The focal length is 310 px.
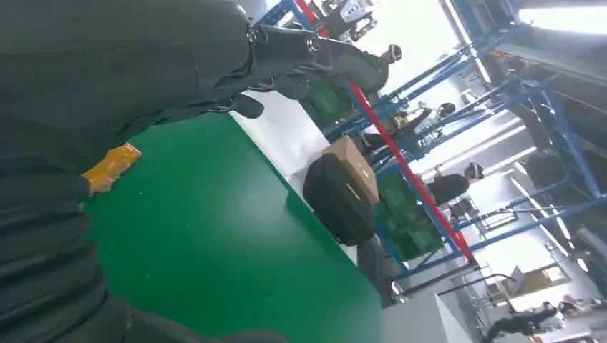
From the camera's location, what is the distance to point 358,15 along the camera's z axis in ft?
10.61

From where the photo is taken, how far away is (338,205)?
0.88m
